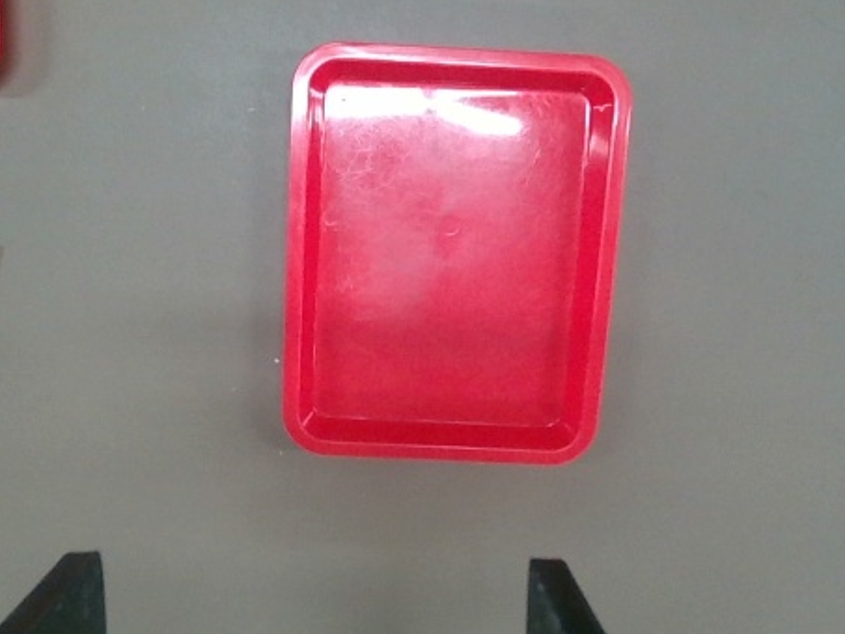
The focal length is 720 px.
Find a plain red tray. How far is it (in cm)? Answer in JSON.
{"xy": [459, 172], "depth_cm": 59.2}
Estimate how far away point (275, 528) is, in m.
0.649
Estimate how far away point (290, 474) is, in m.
0.640
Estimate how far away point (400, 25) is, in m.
0.573
